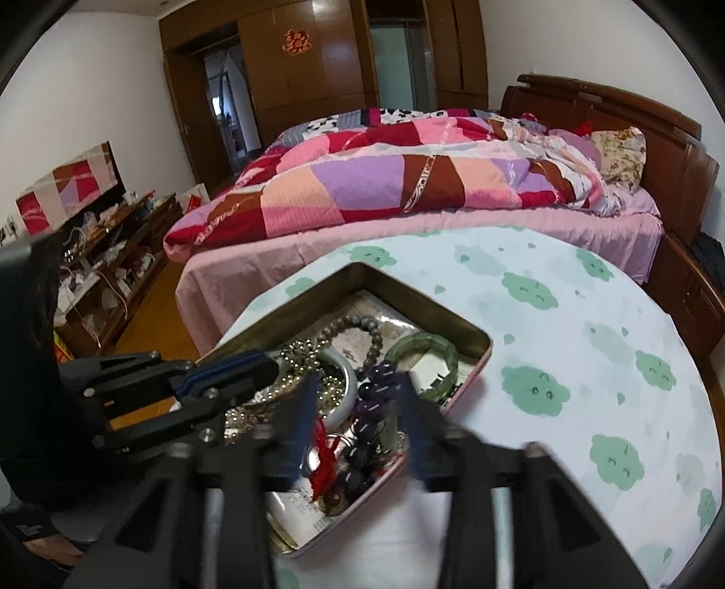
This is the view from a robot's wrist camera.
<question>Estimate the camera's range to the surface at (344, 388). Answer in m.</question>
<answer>0.20 m</answer>
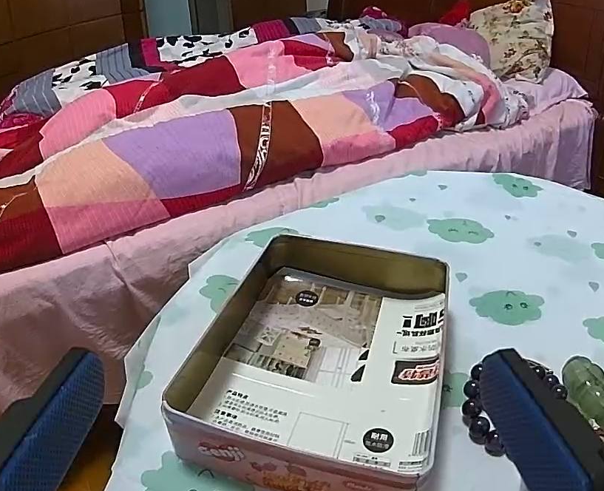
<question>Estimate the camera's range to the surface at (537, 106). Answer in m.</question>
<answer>1.27 m</answer>
